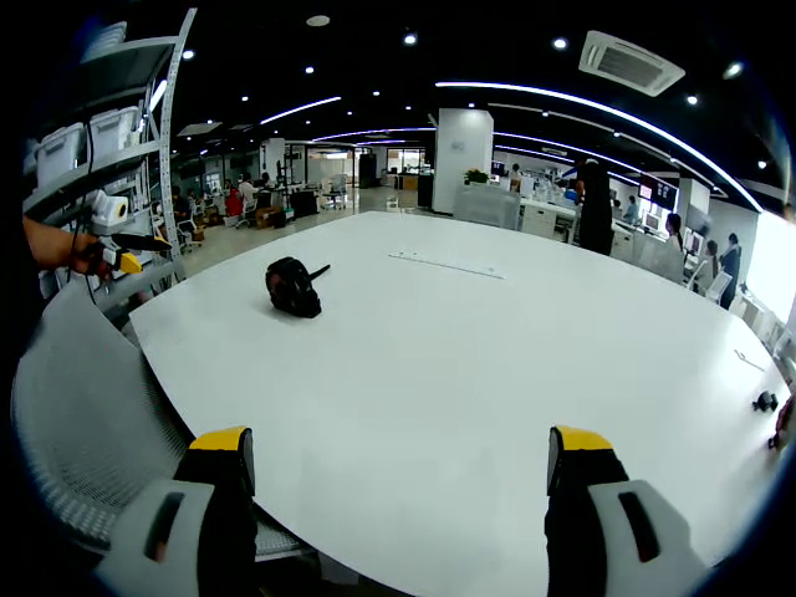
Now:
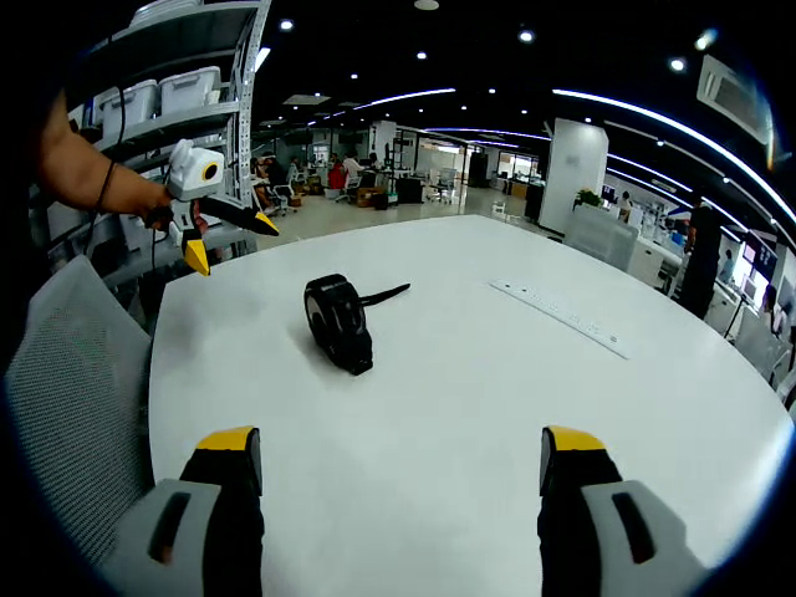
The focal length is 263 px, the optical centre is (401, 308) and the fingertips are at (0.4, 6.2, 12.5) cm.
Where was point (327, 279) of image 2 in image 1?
[281, 260]
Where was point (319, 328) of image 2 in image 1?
[281, 291]
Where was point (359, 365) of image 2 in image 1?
[313, 311]
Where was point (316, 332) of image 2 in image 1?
[278, 299]
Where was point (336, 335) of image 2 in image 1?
[294, 292]
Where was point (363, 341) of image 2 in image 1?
[313, 296]
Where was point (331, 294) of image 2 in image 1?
[287, 266]
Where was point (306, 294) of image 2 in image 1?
[268, 274]
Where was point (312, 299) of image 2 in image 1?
[274, 274]
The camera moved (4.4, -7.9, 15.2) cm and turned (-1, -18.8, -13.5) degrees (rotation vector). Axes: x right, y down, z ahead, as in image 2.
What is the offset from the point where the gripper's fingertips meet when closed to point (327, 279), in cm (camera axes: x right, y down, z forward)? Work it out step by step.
In image 1: (281, 260)
Lens distortion: too large to triangulate
Depth by eye ~ 27.3 cm
Right of the camera ~ -7.9 cm
Down from the camera ~ -3.2 cm
From the fingertips = (right, down, depth) - fingertips = (-7.9, -3.2, 27.3) - (0.4, 6.2, 12.5) = (-8.3, -9.4, 14.8) cm
Between the fingers? no
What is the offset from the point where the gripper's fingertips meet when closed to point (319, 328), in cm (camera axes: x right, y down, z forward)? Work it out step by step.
In image 1: (281, 291)
Lens distortion: too large to triangulate
Depth by eye ~ 28.1 cm
Right of the camera ~ -9.2 cm
Down from the camera ~ 2.2 cm
From the fingertips = (right, down, depth) - fingertips = (-9.2, 2.2, 28.1) - (0.4, 6.2, 12.5) = (-9.6, -4.0, 15.6) cm
Between the fingers? no
